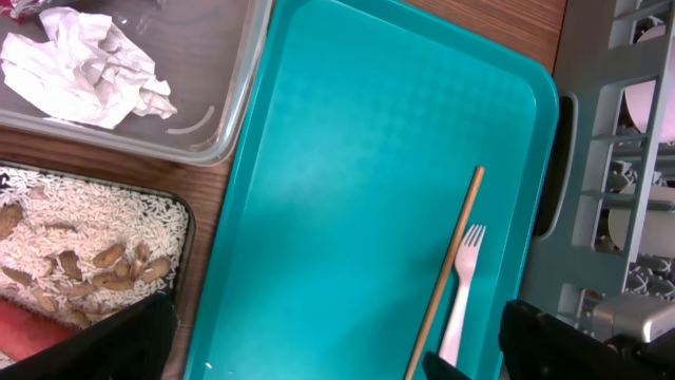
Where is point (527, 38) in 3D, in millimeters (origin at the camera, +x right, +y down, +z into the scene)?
(202, -162, 362)

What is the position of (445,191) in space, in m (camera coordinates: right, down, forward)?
(0.105, 0.000, 0.337)

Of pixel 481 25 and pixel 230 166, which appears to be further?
pixel 481 25

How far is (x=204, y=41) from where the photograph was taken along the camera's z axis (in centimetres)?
26.8

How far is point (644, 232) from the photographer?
33.1 cm

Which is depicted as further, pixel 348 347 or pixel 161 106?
pixel 348 347

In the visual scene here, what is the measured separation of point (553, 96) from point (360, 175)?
223 millimetres

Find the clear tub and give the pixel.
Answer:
[228,116]

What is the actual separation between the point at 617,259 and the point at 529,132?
0.479ft

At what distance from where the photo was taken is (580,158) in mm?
329

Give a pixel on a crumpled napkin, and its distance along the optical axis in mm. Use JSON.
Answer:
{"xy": [91, 63], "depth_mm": 213}

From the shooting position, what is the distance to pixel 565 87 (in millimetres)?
356

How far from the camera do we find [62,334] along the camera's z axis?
0.769ft

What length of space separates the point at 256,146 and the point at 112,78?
10.7 cm

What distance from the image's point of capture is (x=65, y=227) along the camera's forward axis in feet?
0.794

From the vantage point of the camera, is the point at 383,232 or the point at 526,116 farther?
the point at 526,116

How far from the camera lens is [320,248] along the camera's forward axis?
11.93 inches

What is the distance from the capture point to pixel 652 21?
299 mm

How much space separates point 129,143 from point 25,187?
8.6 centimetres
